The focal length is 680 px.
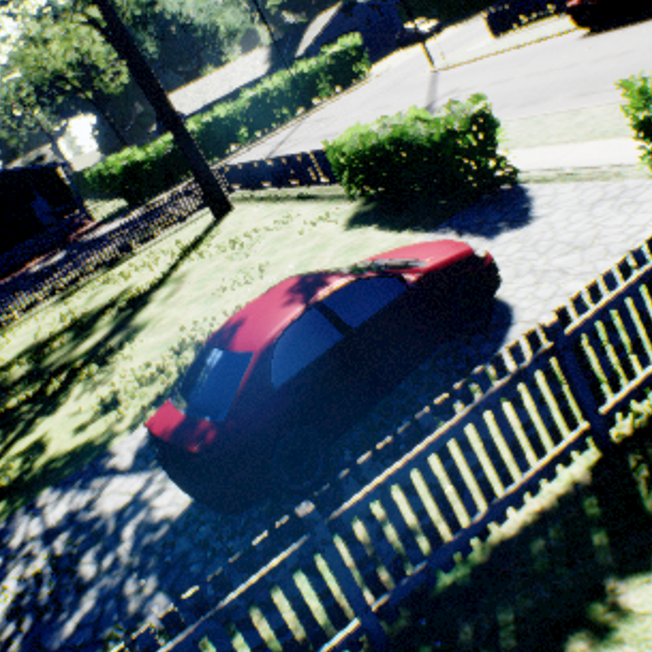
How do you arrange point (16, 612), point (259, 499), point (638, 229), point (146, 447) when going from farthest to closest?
point (146, 447), point (638, 229), point (16, 612), point (259, 499)

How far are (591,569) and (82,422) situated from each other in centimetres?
958

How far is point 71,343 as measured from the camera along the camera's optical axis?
18275mm

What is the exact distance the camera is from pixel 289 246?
16733 mm

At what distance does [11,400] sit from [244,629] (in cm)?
1284

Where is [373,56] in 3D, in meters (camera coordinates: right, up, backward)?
(4.09, 23.99, -58.33)

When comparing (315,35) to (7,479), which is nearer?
(7,479)

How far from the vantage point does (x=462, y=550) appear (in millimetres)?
5939

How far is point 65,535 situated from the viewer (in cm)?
924

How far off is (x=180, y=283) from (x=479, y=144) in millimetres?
9314

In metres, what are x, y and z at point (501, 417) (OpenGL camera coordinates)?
(1.37, -0.68, -5.92)

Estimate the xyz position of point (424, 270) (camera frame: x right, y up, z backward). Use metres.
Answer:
(1.16, 0.74, -8.55)

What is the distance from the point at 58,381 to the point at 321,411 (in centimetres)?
982

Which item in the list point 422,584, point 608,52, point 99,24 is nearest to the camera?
point 422,584

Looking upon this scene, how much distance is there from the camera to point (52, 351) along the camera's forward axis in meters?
18.3

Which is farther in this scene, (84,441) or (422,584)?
(84,441)

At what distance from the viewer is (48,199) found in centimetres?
5026

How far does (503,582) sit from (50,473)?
26.4 ft

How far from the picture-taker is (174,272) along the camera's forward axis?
2014 cm

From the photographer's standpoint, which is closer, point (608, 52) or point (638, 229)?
point (638, 229)

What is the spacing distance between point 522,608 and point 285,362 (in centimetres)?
321

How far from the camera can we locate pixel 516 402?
5.97 m

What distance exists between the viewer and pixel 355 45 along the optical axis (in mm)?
47035
